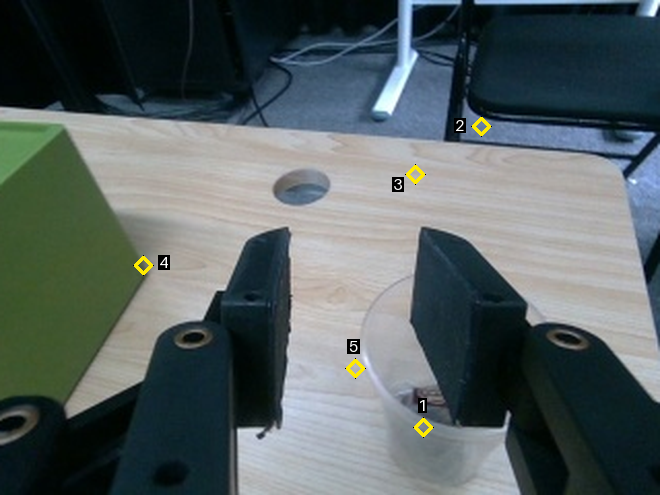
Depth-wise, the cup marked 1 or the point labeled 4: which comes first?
the cup marked 1
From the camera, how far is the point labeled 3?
386 mm
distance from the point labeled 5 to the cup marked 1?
114 mm
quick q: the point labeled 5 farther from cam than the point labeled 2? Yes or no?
no
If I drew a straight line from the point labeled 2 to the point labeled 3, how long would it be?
1135 mm
